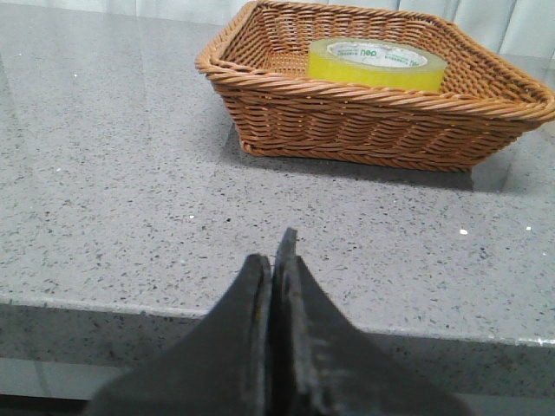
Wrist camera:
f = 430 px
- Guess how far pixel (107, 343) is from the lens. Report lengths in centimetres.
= 19.1
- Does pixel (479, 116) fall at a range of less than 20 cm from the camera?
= no
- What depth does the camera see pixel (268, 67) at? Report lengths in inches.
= 19.3
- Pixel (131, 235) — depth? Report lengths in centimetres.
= 22.7
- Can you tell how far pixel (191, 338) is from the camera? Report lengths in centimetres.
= 6.8
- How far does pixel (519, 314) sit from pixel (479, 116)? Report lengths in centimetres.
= 11.9
